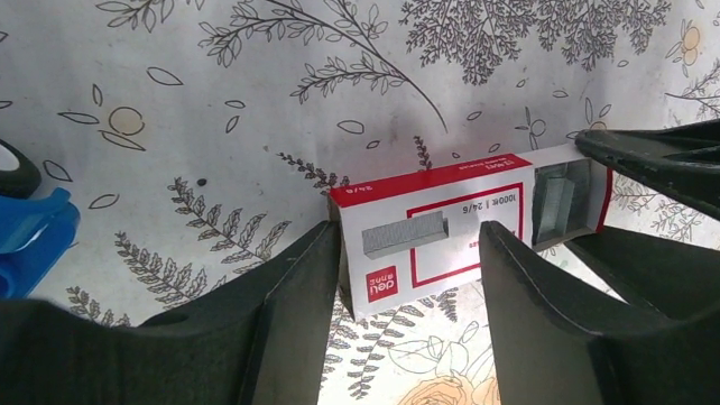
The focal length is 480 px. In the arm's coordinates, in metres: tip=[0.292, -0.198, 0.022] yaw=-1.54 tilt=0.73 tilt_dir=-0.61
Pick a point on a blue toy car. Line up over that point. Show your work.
Blue toy car: pixel (8, 232)
Going straight down, the gripper lands at: (411, 225)
Gap right in the picture ≈ -0.092 m
Gap up in the picture ≈ 0.023 m
Picture right, in the arm's axes = (cos(yaw), sin(yaw)) = (cos(-1.54), sin(-1.54)) = (0.031, -1.000)
Picture up, in the arm's axes = (-sin(yaw), cos(yaw)) = (1.000, 0.031)
Move = gap right × picture right + gap up × picture up = -0.092 × (0.031, -1.000) + 0.023 × (1.000, 0.031) = (0.020, 0.093) m
Target = tip + move = (0.292, -0.198) + (0.020, 0.093) = (0.312, -0.105) m
Length of the move = √(0.020² + 0.093²) = 0.095 m
Lined up before the move (within 0.02 m)? 0.095 ≥ 0.02, so no
